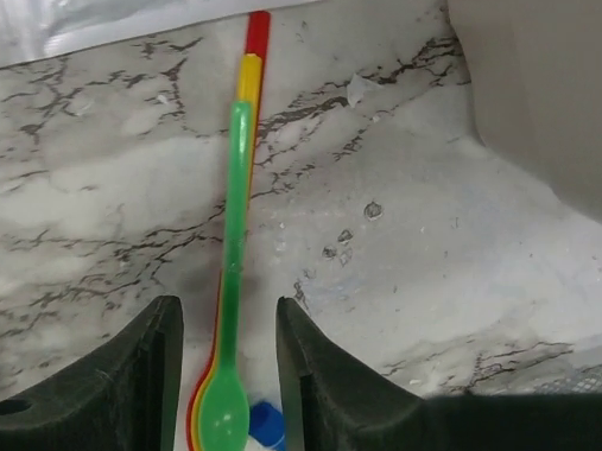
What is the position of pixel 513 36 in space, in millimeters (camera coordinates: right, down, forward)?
(46, -41, 119)

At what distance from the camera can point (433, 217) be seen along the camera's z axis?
0.172 metres

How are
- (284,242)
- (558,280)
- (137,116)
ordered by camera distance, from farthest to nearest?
(558,280) > (284,242) > (137,116)

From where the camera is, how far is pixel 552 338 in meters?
0.199

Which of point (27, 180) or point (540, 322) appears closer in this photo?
point (27, 180)

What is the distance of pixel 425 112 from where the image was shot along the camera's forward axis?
0.160 meters

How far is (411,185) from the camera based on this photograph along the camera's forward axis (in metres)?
0.167

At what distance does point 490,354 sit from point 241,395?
9.3 centimetres

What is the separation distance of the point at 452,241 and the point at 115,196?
10.9 centimetres

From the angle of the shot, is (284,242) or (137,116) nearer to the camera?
(137,116)

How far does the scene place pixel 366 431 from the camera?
4.3 cm

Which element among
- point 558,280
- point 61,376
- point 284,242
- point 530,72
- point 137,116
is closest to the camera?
point 61,376

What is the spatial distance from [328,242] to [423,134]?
0.044 metres

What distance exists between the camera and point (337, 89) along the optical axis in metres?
0.152

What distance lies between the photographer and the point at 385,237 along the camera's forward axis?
0.170 m

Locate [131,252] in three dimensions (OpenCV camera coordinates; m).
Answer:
(-0.051, 0.008, 0.151)

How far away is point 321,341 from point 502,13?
8.2cm

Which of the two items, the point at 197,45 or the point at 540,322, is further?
the point at 540,322

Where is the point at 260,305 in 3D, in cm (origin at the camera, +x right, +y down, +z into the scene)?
(-1.3, 2.6, 16.6)

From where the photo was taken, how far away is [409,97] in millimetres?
158

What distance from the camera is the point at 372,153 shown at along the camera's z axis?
0.525ft

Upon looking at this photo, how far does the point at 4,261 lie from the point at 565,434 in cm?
15.0
